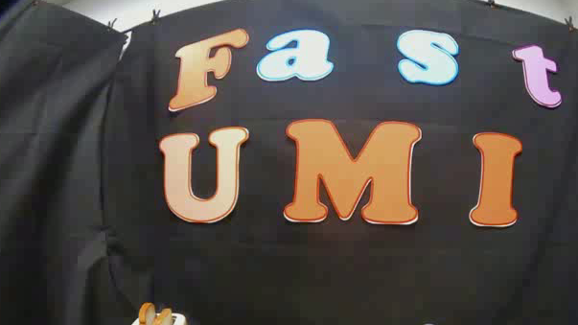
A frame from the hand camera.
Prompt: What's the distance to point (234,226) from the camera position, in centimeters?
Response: 87.9

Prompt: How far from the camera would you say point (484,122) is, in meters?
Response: 0.793

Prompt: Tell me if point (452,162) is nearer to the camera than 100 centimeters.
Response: Yes

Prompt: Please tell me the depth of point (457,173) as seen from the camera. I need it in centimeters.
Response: 77.7

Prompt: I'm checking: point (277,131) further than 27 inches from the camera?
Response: Yes

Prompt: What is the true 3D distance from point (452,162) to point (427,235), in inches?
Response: 9.7

